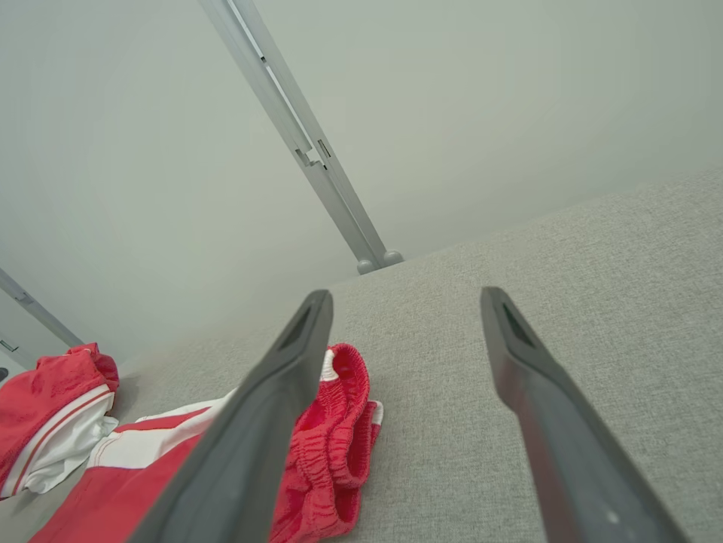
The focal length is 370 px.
Next, the distance between the grey fabric tabletop at (664, 302) and point (630, 337).

4.0 centimetres.

Next, the distance between the slanted metal post at (303, 142) and the garment at (342, 446).

60.3 centimetres.

Next, the distance between the pale wall at (589, 91) and point (550, 57).

8.3 centimetres.

Next, the distance between point (351, 380) and point (19, 261).

124.1 centimetres.

